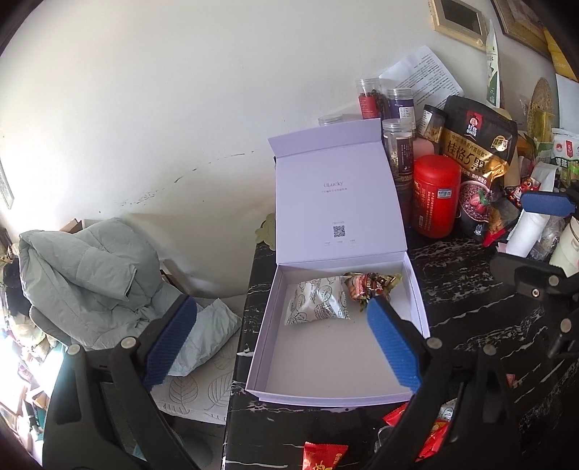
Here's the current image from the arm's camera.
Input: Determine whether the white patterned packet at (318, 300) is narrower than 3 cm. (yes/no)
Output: no
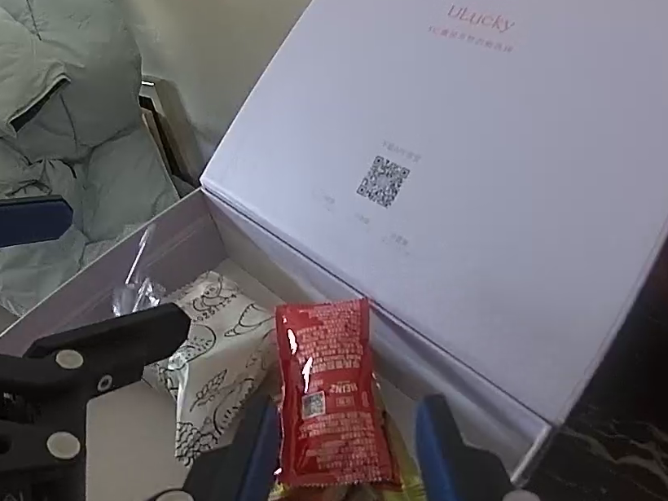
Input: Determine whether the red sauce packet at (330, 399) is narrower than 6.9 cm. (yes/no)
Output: yes
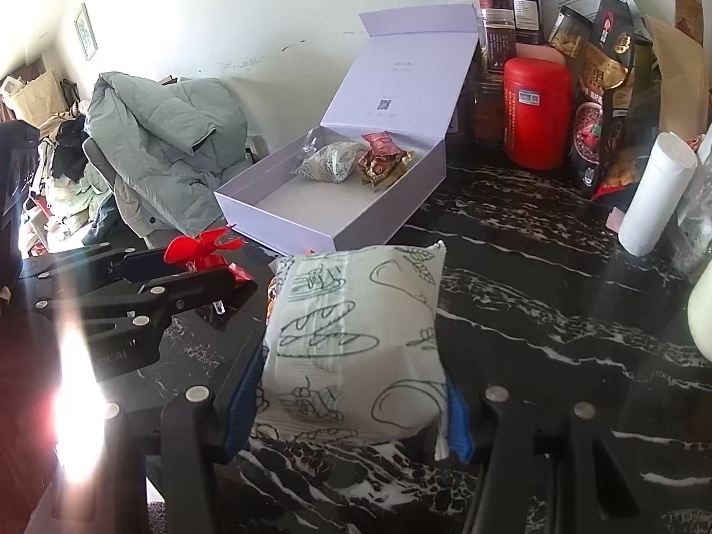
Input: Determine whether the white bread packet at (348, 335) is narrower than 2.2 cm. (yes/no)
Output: no
